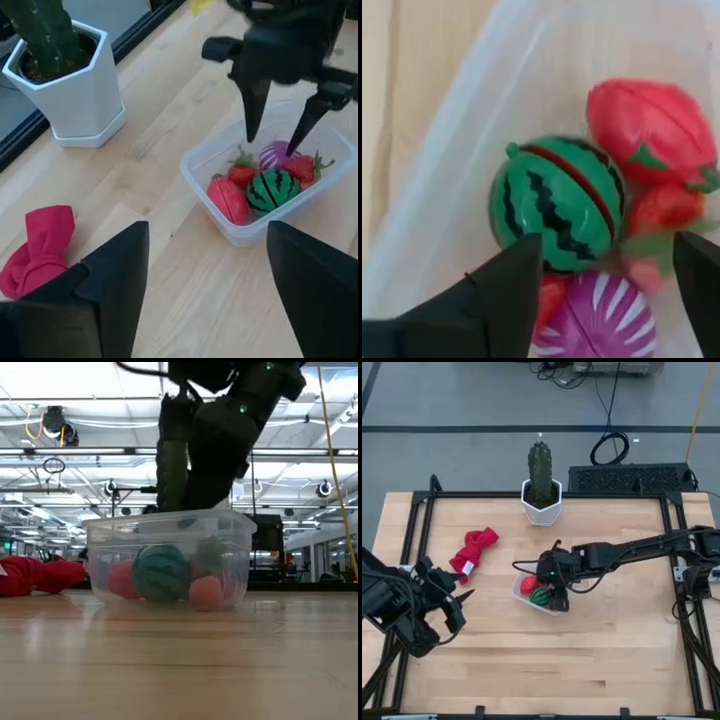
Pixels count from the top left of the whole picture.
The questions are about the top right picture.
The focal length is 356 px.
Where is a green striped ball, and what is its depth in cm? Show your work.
Location: (555, 200)
Endpoints: (550, 271), (564, 136)
Apparent span = √((564 − 550)² + (271 − 136)²) = 136 px
Actual span ≈ 5.6 cm
Distance from the camera = focal length × actual span / apparent span = 356 × 5.6 / 136 = 14.7 cm
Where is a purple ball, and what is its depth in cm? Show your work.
Location: (599, 320)
Endpoints: (545, 326), (654, 326)
Apparent span = 654 − 545 = 109 px
Actual span ≈ 4.6 cm
Distance from the camera = focal length × actual span / apparent span = 356 × 4.6 / 109 = 15.0 cm
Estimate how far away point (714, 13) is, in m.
0.214
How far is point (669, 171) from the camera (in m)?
0.150
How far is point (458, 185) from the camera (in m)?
0.203
